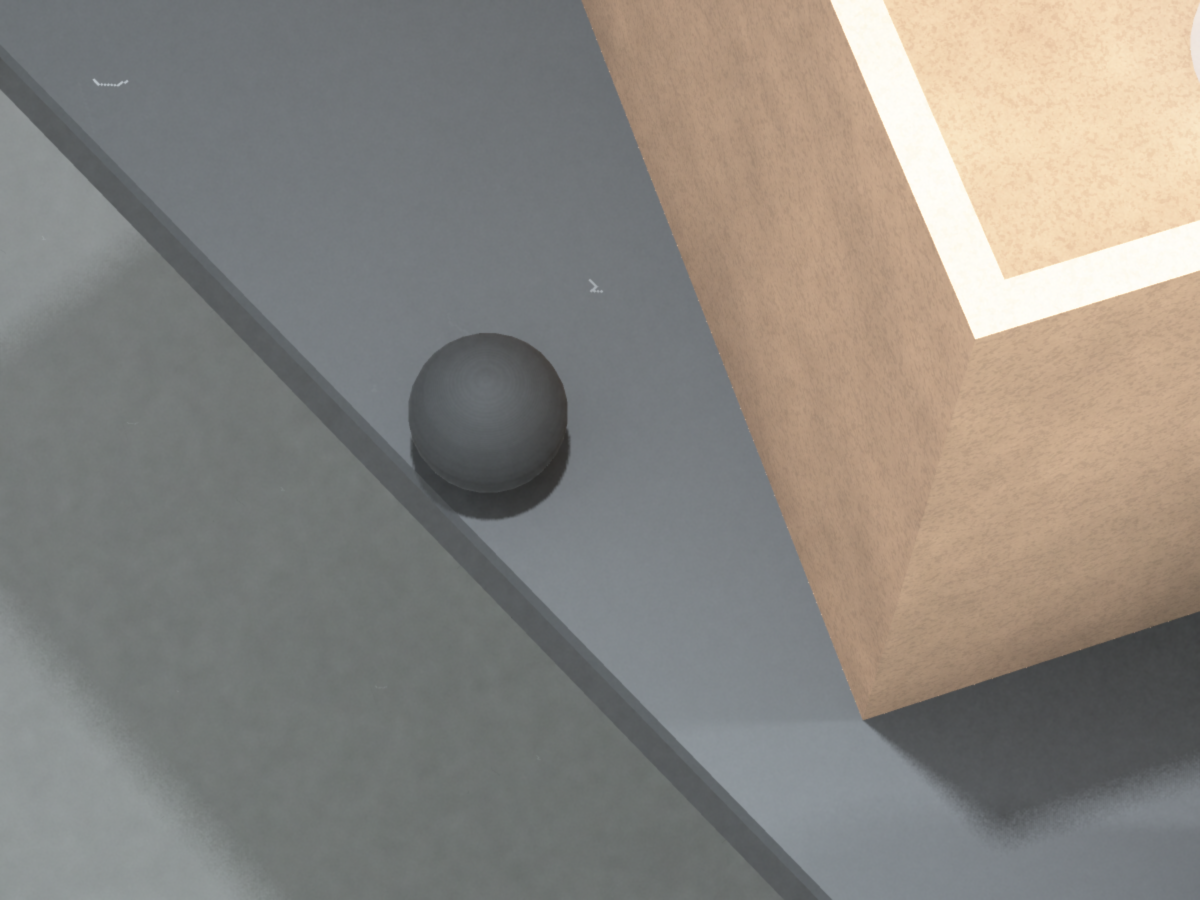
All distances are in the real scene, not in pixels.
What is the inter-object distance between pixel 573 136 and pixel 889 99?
254 mm

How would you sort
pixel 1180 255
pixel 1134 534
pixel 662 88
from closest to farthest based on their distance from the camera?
pixel 1180 255
pixel 1134 534
pixel 662 88

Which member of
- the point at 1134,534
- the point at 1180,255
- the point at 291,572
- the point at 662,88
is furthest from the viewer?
the point at 291,572

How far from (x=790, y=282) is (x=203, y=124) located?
0.204m

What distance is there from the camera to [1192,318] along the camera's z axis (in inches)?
23.15

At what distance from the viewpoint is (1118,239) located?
813mm

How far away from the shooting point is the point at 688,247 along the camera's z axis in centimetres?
79.9

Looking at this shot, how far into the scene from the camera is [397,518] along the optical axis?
154.2cm

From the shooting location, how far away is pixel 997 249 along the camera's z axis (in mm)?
811

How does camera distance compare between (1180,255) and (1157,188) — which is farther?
(1157,188)

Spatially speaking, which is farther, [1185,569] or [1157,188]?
[1157,188]

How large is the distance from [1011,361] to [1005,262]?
237 mm

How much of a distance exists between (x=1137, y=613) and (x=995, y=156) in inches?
5.38

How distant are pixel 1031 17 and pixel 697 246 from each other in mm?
124

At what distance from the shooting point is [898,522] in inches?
26.08

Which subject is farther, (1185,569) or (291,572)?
(291,572)

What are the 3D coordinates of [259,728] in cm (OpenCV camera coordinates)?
(-16.5, 13.5, 149.8)

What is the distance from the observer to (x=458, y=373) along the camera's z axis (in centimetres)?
75.6

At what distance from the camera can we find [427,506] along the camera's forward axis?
31.23 inches

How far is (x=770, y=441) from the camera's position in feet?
2.529

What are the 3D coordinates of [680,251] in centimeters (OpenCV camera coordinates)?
(2.1, -5.2, 81.2)

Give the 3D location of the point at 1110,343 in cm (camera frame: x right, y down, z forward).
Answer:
(9.6, -2.0, 58.5)

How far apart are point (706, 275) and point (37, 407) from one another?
83.6cm
